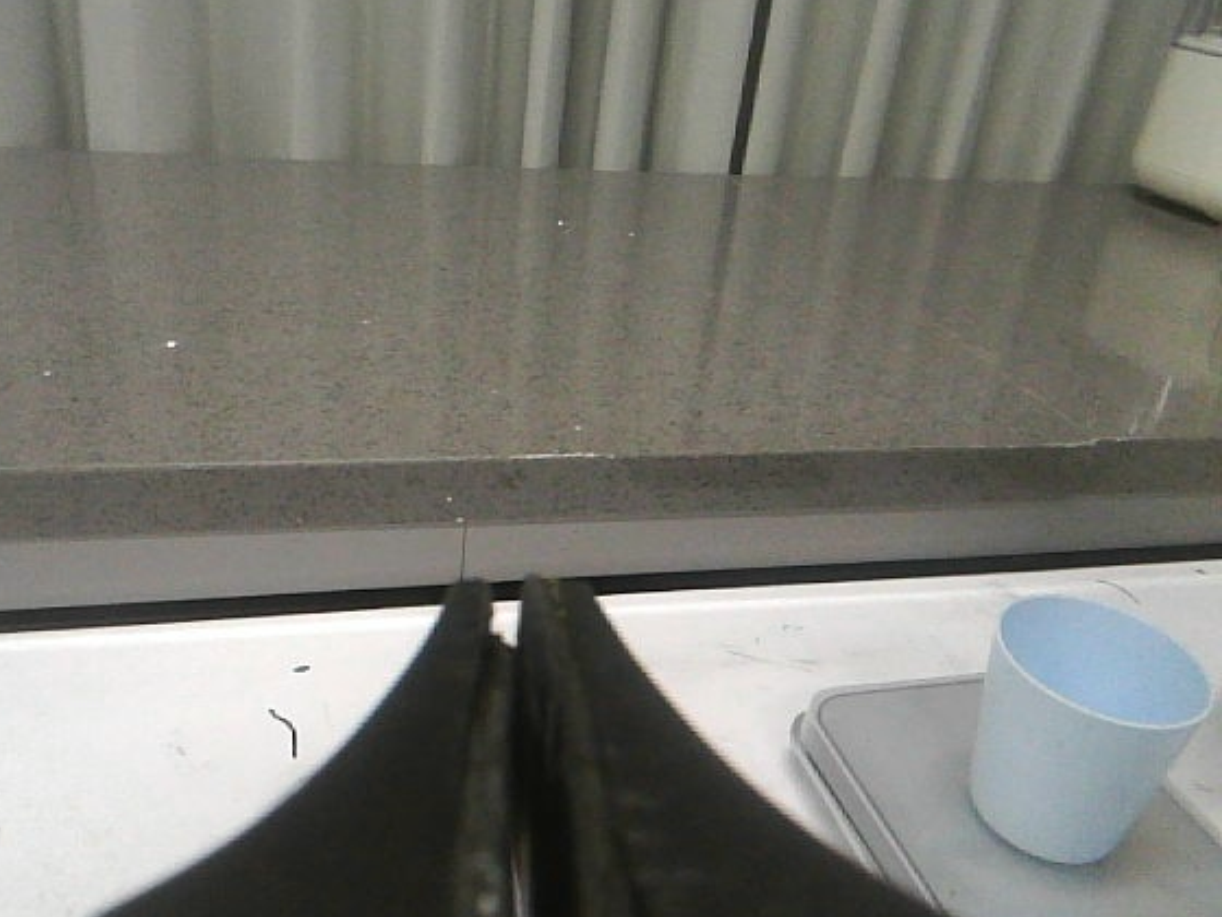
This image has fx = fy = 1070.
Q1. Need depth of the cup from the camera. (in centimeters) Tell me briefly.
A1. Close to 42.6 cm.

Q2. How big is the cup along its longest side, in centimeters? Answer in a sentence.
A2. I'd guess 10.0 cm.

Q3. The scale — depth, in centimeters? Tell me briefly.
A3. About 46.9 cm.

